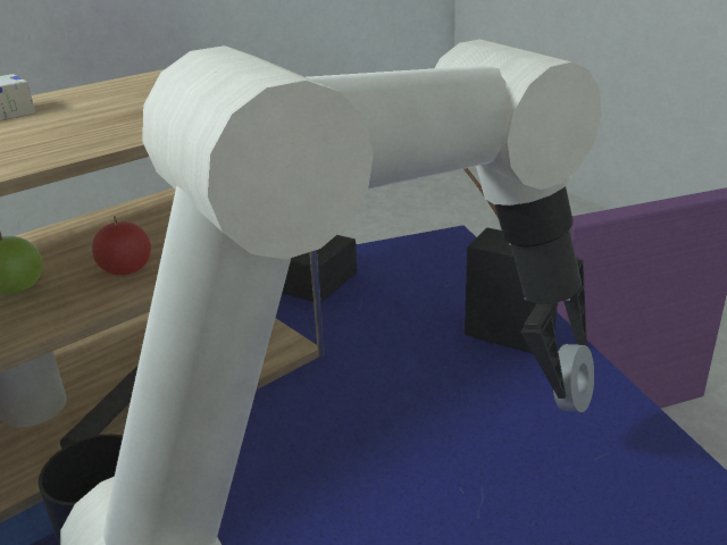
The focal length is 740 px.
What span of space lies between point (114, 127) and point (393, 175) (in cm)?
36.7

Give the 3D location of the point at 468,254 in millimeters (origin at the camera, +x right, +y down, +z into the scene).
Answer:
(133, -22, 928)

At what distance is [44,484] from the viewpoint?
674 mm

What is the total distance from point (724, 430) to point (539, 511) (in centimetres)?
162.7

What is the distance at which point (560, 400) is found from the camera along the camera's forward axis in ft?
2.417

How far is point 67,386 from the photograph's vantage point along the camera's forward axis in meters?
0.908

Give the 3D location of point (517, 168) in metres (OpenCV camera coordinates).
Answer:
(0.124, -0.083, 0.588)

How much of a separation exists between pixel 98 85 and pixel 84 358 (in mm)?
341

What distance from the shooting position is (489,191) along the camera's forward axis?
65.0 cm

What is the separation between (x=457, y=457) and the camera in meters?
0.787

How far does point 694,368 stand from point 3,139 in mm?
1974

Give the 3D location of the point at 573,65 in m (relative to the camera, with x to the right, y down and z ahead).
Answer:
(0.165, -0.163, 0.576)

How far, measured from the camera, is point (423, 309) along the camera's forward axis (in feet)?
3.451

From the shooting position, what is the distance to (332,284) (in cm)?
109.2

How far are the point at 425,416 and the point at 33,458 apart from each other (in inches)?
16.72

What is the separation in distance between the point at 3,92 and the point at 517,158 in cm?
53.6

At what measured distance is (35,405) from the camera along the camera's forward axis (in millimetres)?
838

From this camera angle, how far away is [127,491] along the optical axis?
500 millimetres
